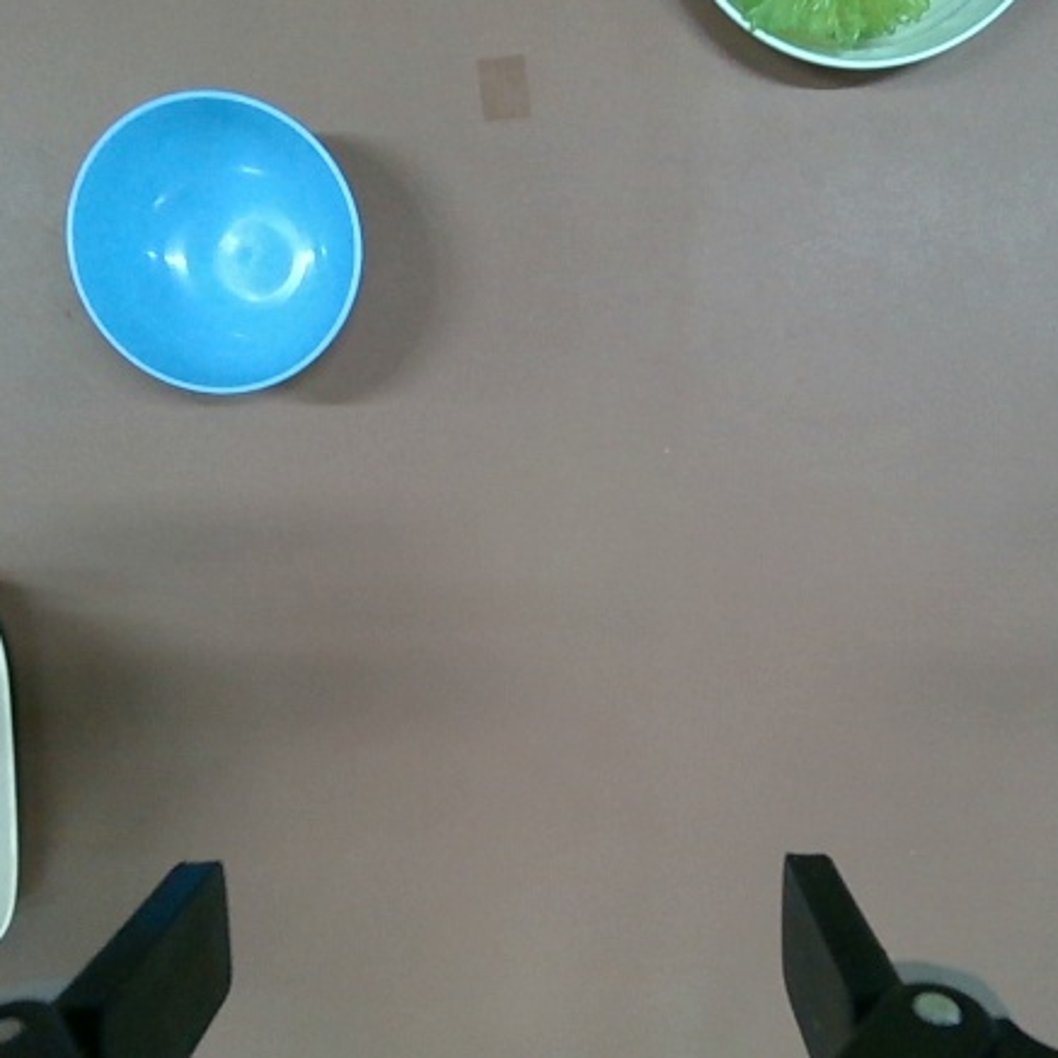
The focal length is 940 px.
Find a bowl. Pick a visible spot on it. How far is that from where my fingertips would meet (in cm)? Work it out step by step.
Where the fingertips would meet: pixel (510, 875), depth ≈ 16.4 cm
Bowl: pixel (214, 231), depth ≈ 46.8 cm
Ahead = object depth − fingertip depth = 46.8 − 16.4 = 30.4 cm
Right of the fingertips ≈ -16.8 cm
Down from the fingertips ≈ -20.8 cm
Total distance = √(ahead² + right² + down²) = √(30.4² + (-16.8)² + (-20.8)²) = 40.5 cm
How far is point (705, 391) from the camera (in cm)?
49.6
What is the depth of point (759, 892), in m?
0.548
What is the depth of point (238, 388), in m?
0.442
